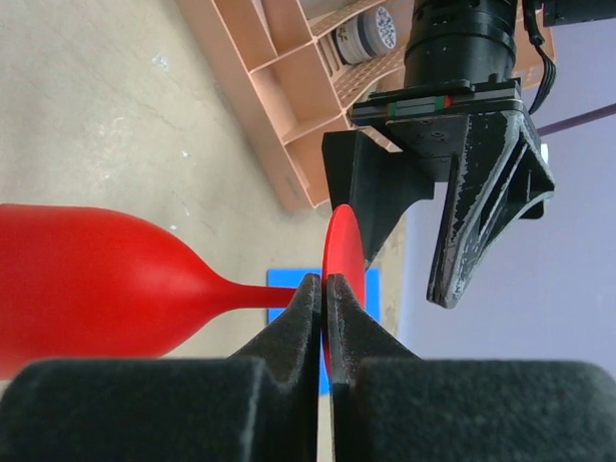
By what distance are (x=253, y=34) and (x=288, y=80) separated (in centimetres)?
6.8

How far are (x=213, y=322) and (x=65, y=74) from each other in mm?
246

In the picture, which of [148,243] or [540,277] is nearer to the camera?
[148,243]

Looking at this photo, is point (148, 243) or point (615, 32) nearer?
point (148, 243)

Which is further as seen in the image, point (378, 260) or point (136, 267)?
point (378, 260)

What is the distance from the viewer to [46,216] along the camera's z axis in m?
0.182

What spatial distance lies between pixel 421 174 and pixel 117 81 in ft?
0.874

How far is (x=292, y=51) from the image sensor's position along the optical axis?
0.439m

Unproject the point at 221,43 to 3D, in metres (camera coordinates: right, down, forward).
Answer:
(-0.083, -0.181, 0.426)

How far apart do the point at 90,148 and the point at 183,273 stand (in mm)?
229

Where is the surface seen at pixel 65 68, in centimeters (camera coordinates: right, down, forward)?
(-18.4, -12.3, 33.8)

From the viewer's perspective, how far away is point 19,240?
0.172 meters

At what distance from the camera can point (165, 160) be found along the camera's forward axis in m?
0.402

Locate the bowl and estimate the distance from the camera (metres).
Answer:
[57,291], 0.162 metres

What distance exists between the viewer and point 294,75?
477 millimetres

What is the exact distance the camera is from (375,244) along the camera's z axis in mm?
218

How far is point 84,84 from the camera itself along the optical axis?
1.144ft

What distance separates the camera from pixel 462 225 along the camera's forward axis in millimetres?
168
